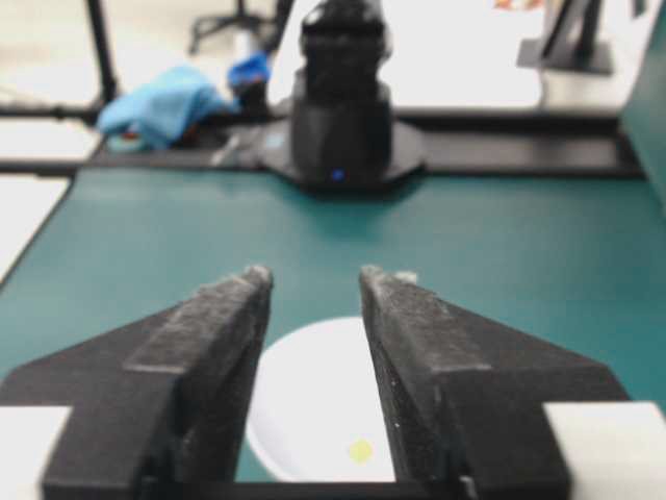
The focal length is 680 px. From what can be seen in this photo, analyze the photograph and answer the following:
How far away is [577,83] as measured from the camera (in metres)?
1.217

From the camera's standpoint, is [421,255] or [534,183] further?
[534,183]

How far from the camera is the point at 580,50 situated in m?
1.397

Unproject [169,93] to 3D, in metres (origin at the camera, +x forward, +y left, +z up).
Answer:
(0.897, 0.212, 0.221)

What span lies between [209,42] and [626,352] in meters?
3.024

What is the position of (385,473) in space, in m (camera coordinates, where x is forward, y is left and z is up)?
(0.441, -0.037, -0.139)

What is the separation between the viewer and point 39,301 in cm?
60.6

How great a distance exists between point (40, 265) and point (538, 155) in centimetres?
61.7

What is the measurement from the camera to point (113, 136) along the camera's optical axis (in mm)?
893

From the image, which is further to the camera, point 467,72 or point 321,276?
point 467,72

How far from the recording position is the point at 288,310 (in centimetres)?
60.1

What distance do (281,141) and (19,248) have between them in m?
0.331

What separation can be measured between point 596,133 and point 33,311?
2.497 ft

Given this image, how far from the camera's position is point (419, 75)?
1170 millimetres

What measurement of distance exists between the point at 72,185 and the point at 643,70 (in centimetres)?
71.1

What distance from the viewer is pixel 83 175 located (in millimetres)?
815

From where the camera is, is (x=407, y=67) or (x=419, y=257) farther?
(x=407, y=67)

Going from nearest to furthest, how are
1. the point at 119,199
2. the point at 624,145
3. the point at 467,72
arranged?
1. the point at 119,199
2. the point at 624,145
3. the point at 467,72

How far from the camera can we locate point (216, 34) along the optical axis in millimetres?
3355

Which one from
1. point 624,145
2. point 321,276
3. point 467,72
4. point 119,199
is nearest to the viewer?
point 321,276

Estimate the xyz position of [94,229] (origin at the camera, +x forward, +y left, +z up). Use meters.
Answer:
(0.710, 0.246, 0.032)

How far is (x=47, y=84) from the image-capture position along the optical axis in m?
2.750

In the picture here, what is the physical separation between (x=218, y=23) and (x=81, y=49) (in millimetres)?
659
